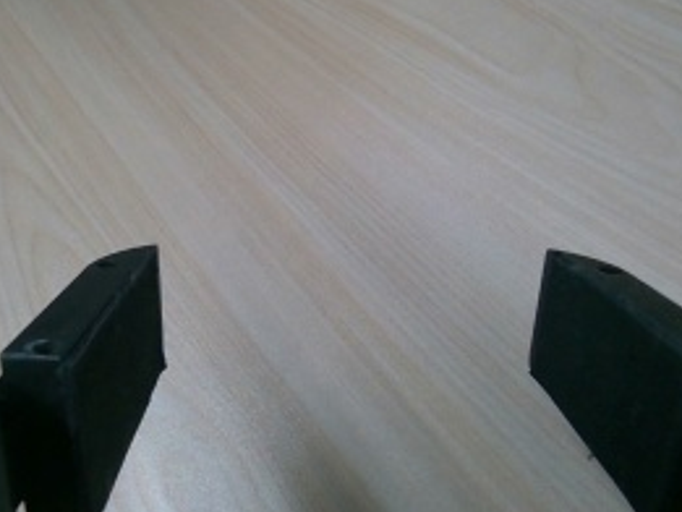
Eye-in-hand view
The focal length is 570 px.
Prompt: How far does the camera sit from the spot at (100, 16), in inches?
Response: About 9.8 in

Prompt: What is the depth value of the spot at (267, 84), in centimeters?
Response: About 21.0 cm

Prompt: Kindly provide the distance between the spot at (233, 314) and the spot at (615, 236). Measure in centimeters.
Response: About 10.7 cm

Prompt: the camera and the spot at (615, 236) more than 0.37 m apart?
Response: No

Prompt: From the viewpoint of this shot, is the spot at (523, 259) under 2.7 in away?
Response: No

